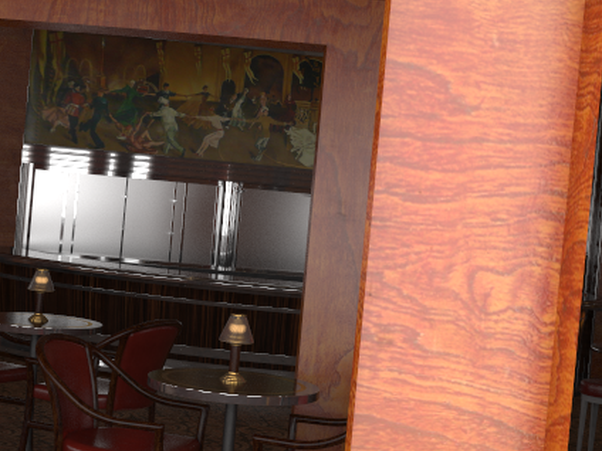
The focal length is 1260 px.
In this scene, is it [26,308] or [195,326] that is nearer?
[195,326]

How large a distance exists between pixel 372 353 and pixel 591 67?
2.42 feet

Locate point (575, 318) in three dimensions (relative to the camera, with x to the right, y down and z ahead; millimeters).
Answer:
(546, 185, 2531)

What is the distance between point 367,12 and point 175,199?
9714 mm

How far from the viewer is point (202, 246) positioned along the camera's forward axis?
48.3 feet

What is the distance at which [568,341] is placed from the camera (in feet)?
8.41

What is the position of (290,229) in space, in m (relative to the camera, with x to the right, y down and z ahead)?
(-0.13, 0.04, 14.93)

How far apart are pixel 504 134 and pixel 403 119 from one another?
0.21 metres

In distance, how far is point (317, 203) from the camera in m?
5.10

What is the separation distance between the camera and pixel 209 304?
11790 millimetres

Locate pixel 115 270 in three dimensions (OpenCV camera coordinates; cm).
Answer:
(-175, 42, 1185)

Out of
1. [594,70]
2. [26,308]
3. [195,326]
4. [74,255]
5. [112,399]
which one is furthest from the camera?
[74,255]

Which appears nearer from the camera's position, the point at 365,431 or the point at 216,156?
the point at 365,431

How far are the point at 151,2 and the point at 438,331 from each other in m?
2.83

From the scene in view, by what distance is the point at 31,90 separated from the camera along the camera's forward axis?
46.2 feet

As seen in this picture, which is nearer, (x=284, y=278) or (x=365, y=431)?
(x=365, y=431)

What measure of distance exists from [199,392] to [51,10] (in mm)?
1765

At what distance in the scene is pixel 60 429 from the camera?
15.2ft

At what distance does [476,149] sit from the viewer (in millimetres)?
2650

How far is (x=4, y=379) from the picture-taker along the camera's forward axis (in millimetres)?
6185

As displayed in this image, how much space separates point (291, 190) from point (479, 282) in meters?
12.3

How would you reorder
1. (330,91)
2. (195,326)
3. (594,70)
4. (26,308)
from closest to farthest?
(594,70)
(330,91)
(195,326)
(26,308)

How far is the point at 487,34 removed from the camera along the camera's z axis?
8.68ft
